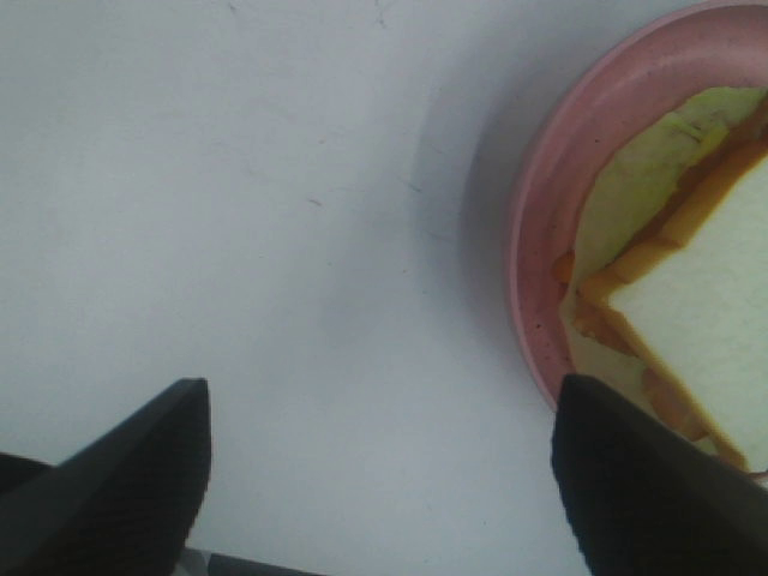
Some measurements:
Q: how far are the fingertips from the round pink plate at pixel [540, 216]? About 17.3 cm.
Report fingertip-to-sandwich at pixel [708, 301] range. About 17.8 cm.
